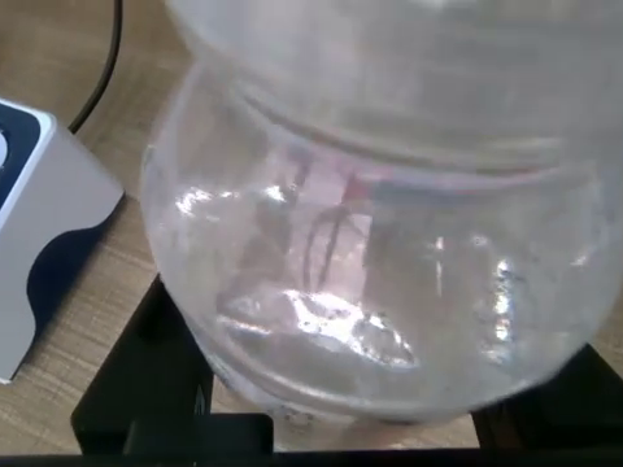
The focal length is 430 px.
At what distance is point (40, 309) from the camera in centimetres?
18.6

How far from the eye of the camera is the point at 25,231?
16.5cm

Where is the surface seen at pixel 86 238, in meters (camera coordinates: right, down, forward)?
(-0.110, 0.002, 0.200)

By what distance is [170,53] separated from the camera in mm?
276

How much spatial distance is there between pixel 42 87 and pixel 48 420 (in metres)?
0.207

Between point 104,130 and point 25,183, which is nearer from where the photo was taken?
point 25,183

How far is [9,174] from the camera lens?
0.161m

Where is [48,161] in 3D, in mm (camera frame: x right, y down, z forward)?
(-108, -30, 166)

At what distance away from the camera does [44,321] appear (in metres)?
0.191

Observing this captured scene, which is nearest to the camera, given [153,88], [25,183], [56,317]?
[25,183]

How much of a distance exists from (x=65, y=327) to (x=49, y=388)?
2.9cm

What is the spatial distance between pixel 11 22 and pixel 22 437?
28.3 centimetres

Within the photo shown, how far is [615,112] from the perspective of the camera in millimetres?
226

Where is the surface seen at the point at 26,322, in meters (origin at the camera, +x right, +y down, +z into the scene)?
(-0.127, 0.040, 0.180)

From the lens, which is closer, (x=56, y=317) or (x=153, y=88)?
(x=56, y=317)

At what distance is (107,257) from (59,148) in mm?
71

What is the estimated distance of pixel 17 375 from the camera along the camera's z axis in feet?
0.642

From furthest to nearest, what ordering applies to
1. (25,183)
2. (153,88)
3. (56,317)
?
(153,88) → (56,317) → (25,183)

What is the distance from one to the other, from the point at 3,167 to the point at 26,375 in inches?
4.02

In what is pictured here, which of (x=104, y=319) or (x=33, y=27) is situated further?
(x=33, y=27)

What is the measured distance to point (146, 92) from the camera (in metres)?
0.264

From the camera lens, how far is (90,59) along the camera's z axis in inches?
11.00

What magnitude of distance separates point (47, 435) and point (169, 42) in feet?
0.798
